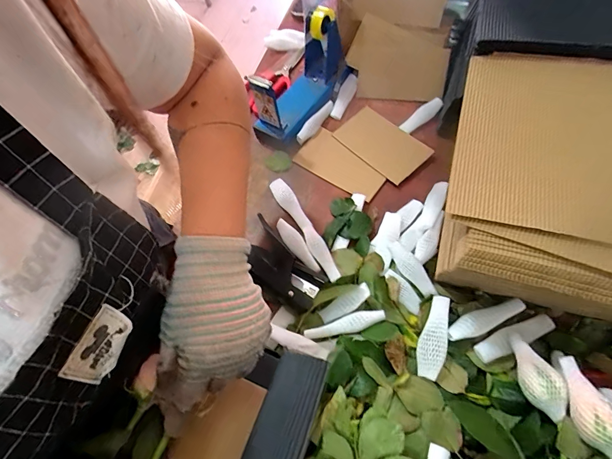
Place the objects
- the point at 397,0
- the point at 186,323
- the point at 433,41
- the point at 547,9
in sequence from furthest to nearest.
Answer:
1. the point at 397,0
2. the point at 433,41
3. the point at 547,9
4. the point at 186,323

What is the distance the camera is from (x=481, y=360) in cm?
36.6

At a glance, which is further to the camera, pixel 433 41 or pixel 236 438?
pixel 433 41

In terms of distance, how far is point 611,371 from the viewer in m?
0.35

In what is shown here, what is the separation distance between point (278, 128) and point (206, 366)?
37.4cm

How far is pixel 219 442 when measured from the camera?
0.944ft

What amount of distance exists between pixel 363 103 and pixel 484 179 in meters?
0.25

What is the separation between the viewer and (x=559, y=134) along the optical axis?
469 mm

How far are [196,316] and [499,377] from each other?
319 millimetres

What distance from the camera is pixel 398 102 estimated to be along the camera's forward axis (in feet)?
1.88

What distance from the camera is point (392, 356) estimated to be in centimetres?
36.4

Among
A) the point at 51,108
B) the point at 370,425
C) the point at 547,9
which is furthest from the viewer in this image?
the point at 547,9

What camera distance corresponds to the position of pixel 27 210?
175 mm

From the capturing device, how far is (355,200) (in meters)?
0.47

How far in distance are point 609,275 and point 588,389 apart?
3.88 inches

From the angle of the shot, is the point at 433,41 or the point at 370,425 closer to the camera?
the point at 370,425

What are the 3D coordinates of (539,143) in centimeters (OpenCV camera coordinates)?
(33.8, -12.5, 49.7)

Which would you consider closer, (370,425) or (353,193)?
(370,425)

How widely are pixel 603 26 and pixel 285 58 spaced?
49.2 cm

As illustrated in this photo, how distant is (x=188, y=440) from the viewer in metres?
0.28

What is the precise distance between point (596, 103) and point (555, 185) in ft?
0.52

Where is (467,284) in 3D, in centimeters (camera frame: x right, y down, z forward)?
(18.4, 6.3, 39.1)

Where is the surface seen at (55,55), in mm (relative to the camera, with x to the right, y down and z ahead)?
(-130, -90, 178)
